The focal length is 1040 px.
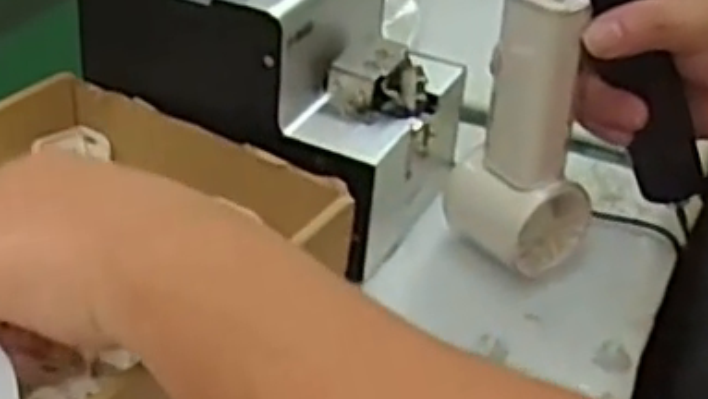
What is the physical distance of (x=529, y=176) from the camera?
0.542 meters

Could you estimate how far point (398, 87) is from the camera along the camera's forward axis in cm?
55.5

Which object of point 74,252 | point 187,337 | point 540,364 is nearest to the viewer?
point 187,337

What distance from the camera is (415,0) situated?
0.742m

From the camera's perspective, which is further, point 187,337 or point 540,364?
point 540,364

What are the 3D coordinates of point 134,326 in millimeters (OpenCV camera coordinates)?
(-76, 44, 352)

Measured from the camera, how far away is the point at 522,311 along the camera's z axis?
543 mm

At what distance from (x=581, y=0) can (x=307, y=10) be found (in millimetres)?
131

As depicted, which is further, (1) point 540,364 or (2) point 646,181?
(2) point 646,181

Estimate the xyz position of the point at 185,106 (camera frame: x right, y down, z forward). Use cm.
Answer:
(-8.8, -4.9, 53.4)

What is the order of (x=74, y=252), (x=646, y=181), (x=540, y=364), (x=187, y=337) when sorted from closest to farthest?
1. (x=187, y=337)
2. (x=74, y=252)
3. (x=540, y=364)
4. (x=646, y=181)

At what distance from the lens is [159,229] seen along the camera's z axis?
349 mm

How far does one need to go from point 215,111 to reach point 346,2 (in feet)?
0.325

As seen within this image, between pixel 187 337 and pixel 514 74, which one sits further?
pixel 514 74

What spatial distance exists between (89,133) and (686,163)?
323mm

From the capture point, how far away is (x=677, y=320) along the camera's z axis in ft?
2.462

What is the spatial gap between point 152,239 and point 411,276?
9.59 inches

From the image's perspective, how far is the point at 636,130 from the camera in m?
0.532

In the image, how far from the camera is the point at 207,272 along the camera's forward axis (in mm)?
333

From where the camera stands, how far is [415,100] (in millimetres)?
561

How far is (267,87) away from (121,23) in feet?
0.289

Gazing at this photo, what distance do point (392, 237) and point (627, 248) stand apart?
130 mm

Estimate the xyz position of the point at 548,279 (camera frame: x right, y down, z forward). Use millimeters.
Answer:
(101, 42, 558)
